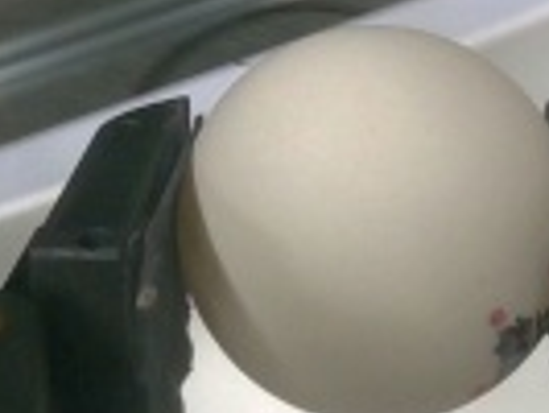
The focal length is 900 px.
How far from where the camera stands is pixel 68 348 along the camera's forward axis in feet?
0.215

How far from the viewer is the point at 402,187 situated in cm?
7.1

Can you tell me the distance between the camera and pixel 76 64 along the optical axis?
1.221m

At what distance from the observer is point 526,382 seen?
26.9 cm

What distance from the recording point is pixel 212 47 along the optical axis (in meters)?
1.229

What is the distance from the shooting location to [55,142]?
1.062 ft

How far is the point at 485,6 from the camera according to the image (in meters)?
0.339

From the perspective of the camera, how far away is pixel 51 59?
1.226 m

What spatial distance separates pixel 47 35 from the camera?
1253mm
